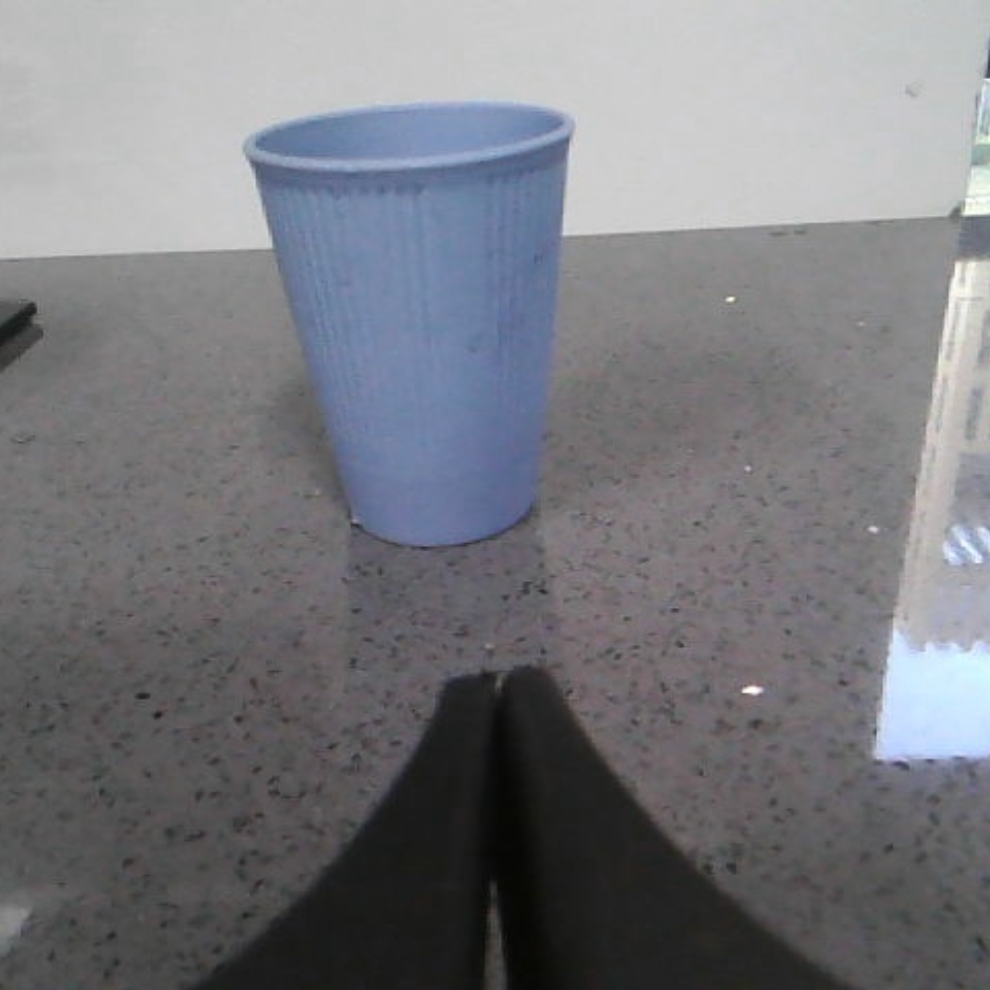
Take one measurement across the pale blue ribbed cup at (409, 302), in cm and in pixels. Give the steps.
Real size ~ 12.3 cm
Edges: (409, 106), (409, 543)
Apparent size = 543 - 106 = 437 px
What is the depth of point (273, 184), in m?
0.235
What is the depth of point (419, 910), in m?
0.069
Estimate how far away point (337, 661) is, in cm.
24.0
